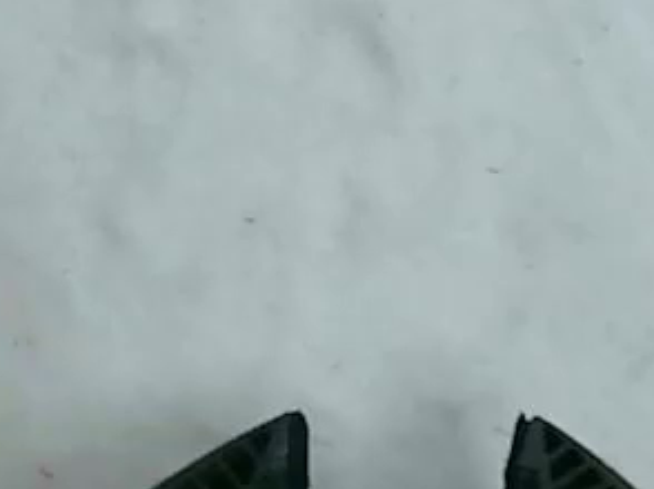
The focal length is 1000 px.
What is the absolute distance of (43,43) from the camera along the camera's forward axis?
0.20m

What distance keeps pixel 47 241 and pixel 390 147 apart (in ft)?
0.22

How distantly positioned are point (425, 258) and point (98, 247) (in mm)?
62

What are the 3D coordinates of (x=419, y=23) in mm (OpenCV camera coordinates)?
(18, -44, 199)

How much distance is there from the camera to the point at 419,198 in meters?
0.19

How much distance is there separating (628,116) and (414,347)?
0.203ft

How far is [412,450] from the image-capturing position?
7.30 inches

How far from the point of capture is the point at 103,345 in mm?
189

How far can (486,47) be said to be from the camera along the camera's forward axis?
198mm

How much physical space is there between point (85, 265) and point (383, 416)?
0.207 ft

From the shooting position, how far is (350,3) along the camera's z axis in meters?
0.20

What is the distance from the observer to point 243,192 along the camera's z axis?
0.19 meters

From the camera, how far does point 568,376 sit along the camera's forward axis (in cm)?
18.7

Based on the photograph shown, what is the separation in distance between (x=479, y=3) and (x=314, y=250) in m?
0.06

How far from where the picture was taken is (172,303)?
19.0 cm

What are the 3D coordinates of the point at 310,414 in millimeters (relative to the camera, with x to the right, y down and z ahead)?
(-3, 32, 186)

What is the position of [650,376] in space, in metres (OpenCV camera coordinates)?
(0.061, 0.025, 0.186)

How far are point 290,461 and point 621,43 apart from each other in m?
0.12
